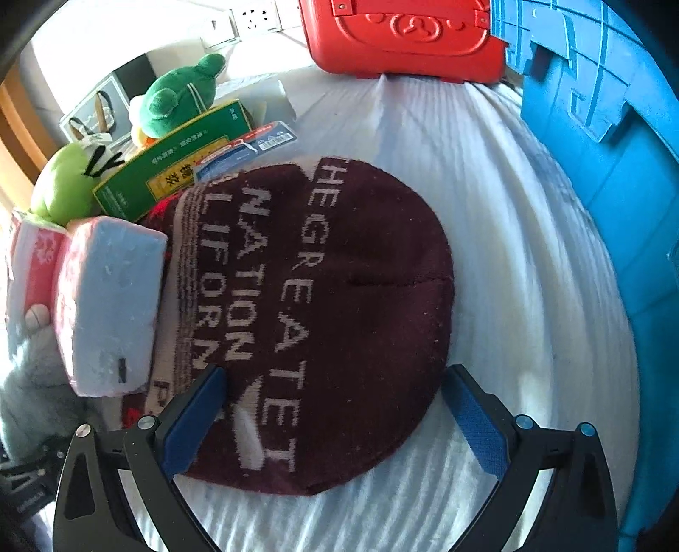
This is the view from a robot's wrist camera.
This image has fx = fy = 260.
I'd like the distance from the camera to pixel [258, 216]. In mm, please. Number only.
138
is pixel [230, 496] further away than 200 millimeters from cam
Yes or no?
No.
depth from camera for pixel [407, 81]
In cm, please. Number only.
26.5
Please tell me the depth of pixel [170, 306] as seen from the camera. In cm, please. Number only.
12.3
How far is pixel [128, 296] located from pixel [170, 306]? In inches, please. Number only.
1.2
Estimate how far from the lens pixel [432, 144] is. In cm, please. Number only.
18.7
